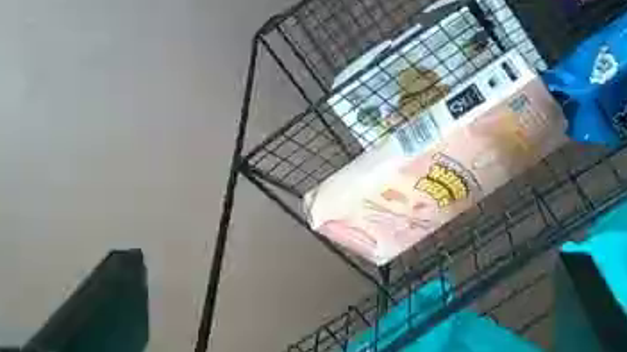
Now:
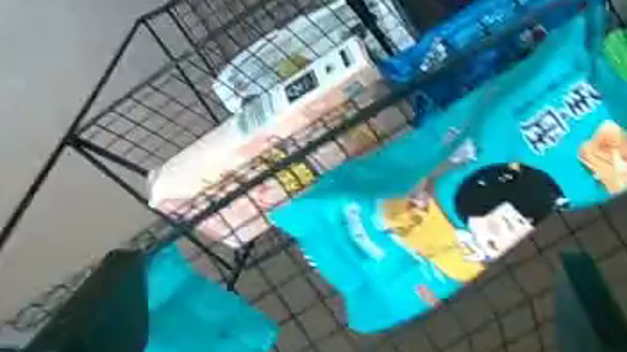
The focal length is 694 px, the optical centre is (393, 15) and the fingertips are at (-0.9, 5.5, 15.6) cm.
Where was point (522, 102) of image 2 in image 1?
out of view
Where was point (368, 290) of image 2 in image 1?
out of view
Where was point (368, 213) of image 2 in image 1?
out of view
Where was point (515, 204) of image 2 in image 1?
out of view
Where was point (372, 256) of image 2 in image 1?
out of view
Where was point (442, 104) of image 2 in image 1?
[615, 116]
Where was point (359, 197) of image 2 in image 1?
out of view
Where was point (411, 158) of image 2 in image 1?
out of view
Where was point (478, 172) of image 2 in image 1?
out of view
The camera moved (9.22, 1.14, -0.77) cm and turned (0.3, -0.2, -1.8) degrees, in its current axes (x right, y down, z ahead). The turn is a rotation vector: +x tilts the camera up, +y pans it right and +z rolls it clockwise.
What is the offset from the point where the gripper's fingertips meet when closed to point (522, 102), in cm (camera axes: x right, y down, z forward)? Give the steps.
Same point in image 1: out of view, so can't triangulate
Depth by eye ≈ 18.9 cm
Right of the camera = (x - centre x) * depth / focal length = (522 - 393) * 18.9 / 694 = 3.5 cm
Down from the camera = (y - centre y) * depth / focal length = (102 - 15) * 18.9 / 694 = 2.4 cm
Offset = (right, down, depth) - fingertips = (3.5, 2.4, 18.9) - (-0.9, 5.5, 15.6) = (4.4, -3.1, 3.3) cm
If I closed now, would that point be between the fingertips? no
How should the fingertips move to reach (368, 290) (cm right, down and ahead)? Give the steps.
Same point in image 1: out of view, so can't triangulate
Depth by eye ≈ 21.1 cm
Right of the camera = (x - centre x) * depth / focal length = (368 - 393) * 21.1 / 694 = -0.8 cm
Down from the camera = (y - centre y) * depth / focal length = (290 - 15) * 21.1 / 694 = 8.4 cm
Offset = (right, down, depth) - fingertips = (-0.8, 8.4, 21.1) - (-0.9, 5.5, 15.6) = (0.1, 2.9, 5.5) cm
If I closed now, would that point be between the fingertips? no
